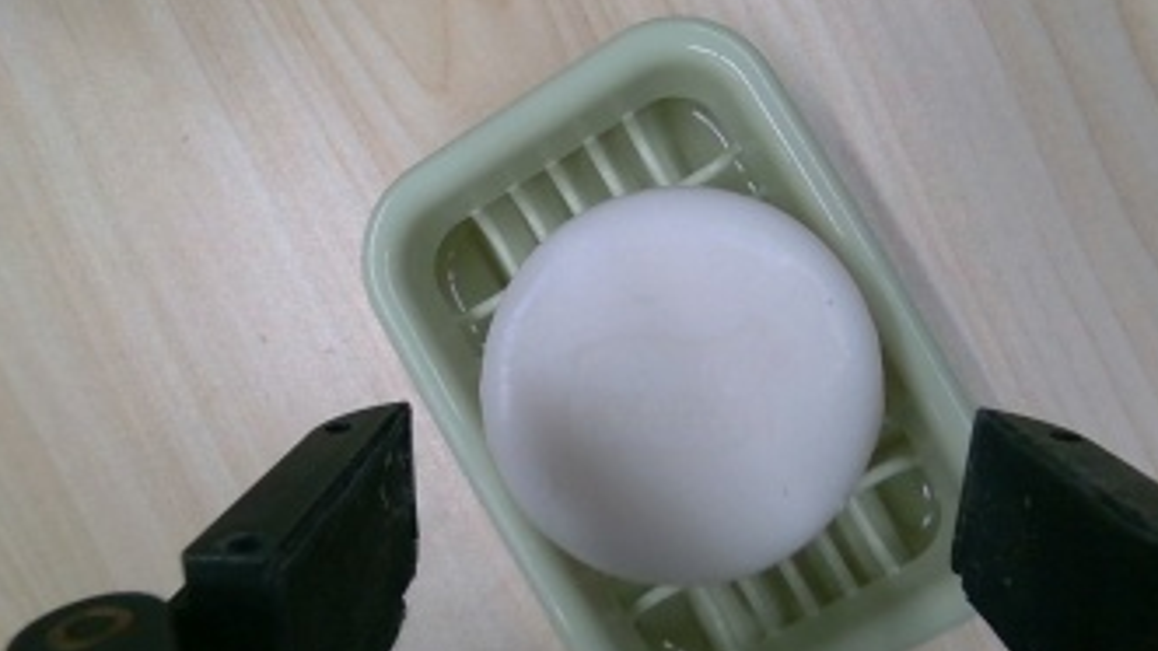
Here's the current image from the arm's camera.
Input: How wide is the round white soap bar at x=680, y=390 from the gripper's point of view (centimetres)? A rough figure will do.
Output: 6 centimetres
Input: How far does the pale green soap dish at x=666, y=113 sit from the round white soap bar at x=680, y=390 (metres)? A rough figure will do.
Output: 0.06 metres
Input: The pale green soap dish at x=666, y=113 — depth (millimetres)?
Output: 140 millimetres
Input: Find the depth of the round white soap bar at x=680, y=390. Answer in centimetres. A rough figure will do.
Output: 12 centimetres
